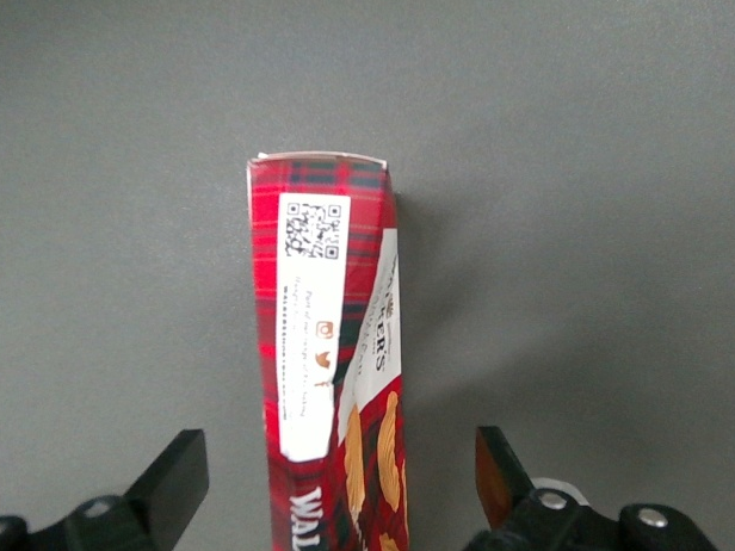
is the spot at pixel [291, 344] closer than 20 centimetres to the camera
Yes.
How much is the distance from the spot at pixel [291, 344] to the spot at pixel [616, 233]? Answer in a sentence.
I'd say 17 centimetres.
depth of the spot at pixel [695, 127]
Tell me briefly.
About 21 centimetres from the camera.
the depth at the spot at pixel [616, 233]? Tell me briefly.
22 centimetres.
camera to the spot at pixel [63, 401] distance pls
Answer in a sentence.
It's 25 centimetres away.
